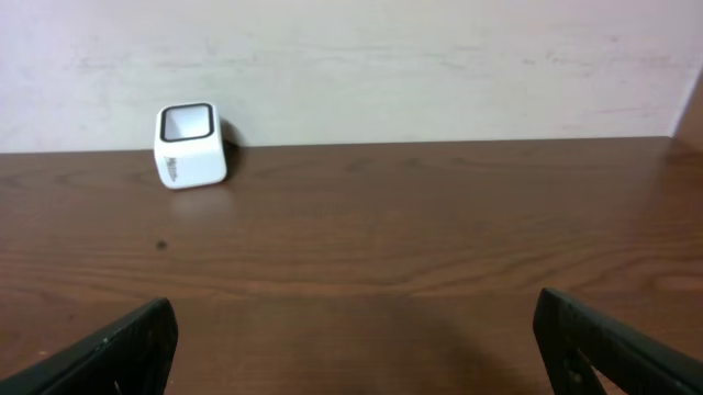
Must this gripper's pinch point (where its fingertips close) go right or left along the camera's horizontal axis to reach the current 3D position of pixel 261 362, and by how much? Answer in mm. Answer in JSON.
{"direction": "left", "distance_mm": 65}

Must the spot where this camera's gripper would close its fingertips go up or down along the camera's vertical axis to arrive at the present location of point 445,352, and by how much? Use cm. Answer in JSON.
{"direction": "down", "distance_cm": 8.6}

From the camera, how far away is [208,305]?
0.319m

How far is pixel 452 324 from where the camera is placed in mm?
294

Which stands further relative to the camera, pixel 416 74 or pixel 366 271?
pixel 416 74

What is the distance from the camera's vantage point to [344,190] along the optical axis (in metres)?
0.487

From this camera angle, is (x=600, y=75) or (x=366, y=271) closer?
(x=366, y=271)

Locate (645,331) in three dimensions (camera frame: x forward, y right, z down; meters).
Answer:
(0.283, 0.238, 0.109)

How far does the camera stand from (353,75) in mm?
549

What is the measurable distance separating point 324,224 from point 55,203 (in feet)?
1.221

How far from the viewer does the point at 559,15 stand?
50.0 centimetres

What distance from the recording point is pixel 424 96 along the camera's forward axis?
1.850 ft

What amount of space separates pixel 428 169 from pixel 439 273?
0.221 metres

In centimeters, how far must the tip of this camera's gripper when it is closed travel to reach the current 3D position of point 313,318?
22.2

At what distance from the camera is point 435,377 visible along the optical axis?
10.06 inches

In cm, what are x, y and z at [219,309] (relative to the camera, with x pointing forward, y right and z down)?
(31.5, -11.4, 10.1)

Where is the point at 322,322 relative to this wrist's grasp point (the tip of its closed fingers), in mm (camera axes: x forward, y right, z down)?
(205, -22, 72)

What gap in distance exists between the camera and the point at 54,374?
6.1cm

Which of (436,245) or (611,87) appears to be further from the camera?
(611,87)

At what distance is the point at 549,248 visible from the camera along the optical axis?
14.66 inches

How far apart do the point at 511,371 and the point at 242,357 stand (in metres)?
0.202

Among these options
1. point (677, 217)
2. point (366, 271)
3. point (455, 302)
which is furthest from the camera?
point (677, 217)

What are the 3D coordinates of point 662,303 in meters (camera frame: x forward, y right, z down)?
(0.306, 0.273, 0.093)

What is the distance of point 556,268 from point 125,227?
478 millimetres

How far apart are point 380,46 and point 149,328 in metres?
0.519

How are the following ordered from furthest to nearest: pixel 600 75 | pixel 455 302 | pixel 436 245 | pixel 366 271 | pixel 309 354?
1. pixel 600 75
2. pixel 436 245
3. pixel 366 271
4. pixel 455 302
5. pixel 309 354

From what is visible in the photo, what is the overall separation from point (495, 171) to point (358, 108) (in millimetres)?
233
